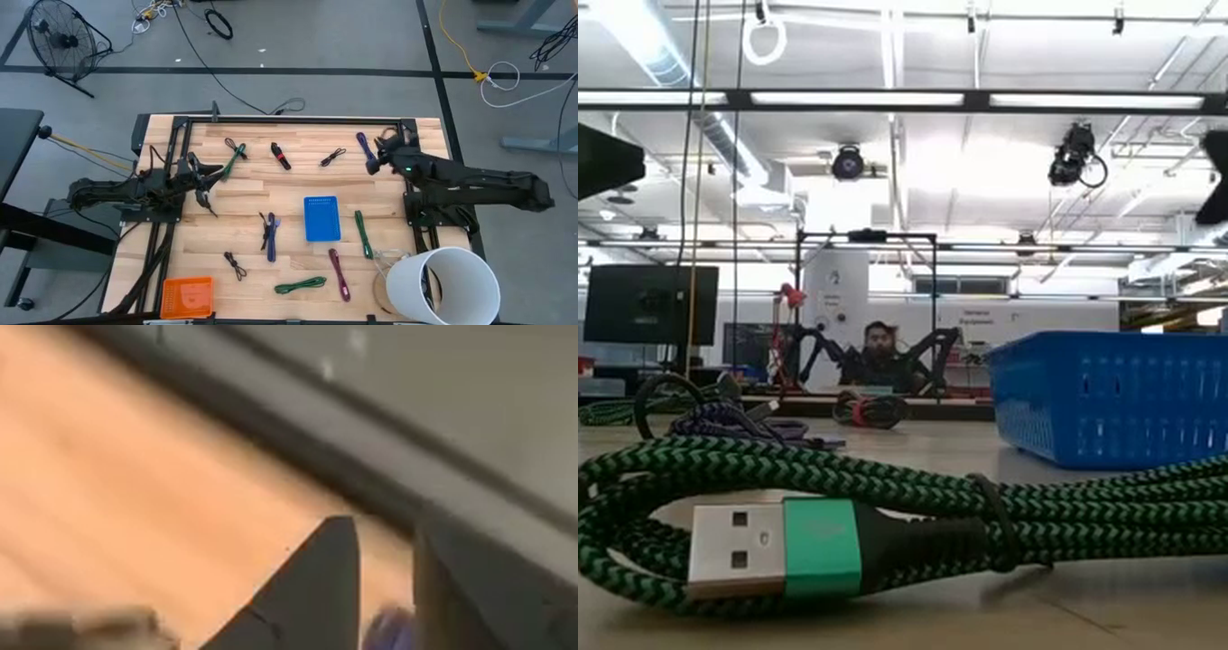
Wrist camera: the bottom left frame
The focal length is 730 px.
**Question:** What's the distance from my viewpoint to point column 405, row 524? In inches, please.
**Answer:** In camera coordinates, point column 405, row 524 has a depth of 14.7 in.

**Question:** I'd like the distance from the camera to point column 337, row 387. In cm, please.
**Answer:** Point column 337, row 387 is at a depth of 186.7 cm.

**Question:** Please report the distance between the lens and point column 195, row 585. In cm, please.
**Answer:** Seen from the camera, point column 195, row 585 lies at a depth of 33.8 cm.

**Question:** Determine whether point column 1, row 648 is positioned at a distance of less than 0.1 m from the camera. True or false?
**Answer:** false

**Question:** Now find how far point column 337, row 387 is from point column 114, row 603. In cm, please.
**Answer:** Point column 114, row 603 and point column 337, row 387 are 158.7 cm apart.

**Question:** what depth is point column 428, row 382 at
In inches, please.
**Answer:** The camera is separated from point column 428, row 382 by 76.1 in.

